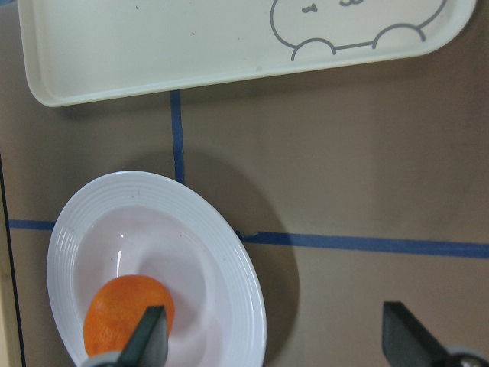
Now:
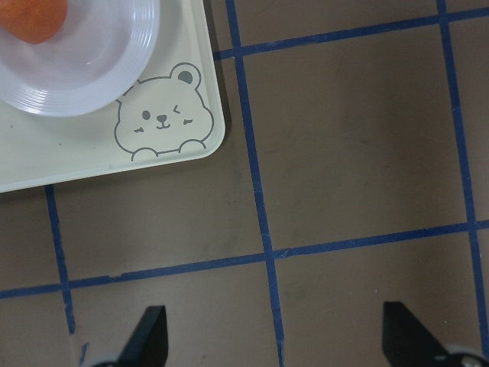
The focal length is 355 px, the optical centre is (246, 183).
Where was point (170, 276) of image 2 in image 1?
[327, 250]
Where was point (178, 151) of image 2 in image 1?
[372, 45]
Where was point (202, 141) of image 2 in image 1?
[421, 28]
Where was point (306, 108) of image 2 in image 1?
out of view
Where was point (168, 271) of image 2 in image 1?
[326, 241]
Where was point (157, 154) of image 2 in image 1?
[335, 49]
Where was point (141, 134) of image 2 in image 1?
[313, 16]
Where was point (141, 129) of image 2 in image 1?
[314, 7]
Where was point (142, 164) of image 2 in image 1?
[308, 64]
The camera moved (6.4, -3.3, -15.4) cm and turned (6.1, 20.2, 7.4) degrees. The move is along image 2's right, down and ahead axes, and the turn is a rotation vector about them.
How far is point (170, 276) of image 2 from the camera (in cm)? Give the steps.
Match in image 1: (327, 250)
Lens distortion: small
With the camera's turn undone = (327, 250) rotated by (-6.1, -20.2, -7.4) degrees = (211, 285)
Parallax in x = 211 − 170 = 41 px
Pixels from centre = 211 − 246 = -35 px
Depth = (focal length × move right − pixels from centre × move ahead) / parallax = (355 × 6.4 − (-35) × (-15.4)) / 41 = (2272 − 539) / 41 = 1733 / 41 = 42.3 cm
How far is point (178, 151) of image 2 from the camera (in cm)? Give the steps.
Match in image 1: (372, 45)
Lens distortion: small
With the camera's turn undone = (372, 45) rotated by (-6.1, -20.2, -7.4) degrees = (226, 87)
Parallax in y = 87 − 151 = -64 px
Pixels from centre = 87 − 183 = -96 px
Depth = (focal length × move down − pixels from centre × move ahead) / parallax = (355 × (-3.3) − (-96) × (-15.4)) / (-64) = (-1171.5 − 1478.4) / (-64) = -2649.9 / (-64) = 41.4 cm
